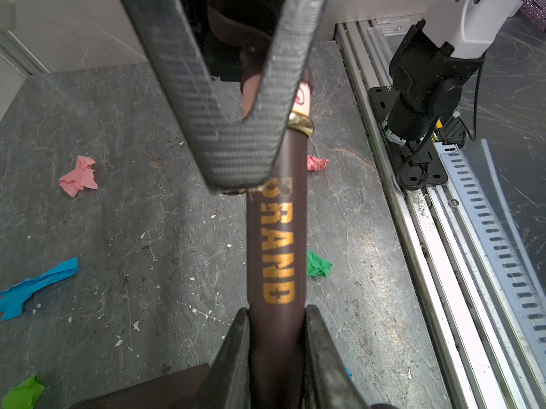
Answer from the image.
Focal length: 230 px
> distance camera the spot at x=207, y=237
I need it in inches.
13.2 inches.
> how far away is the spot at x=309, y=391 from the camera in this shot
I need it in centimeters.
7.9 centimeters.
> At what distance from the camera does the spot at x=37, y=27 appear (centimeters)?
48.6 centimeters.
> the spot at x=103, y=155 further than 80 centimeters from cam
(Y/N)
N.
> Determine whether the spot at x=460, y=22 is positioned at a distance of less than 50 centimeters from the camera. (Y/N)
Y.
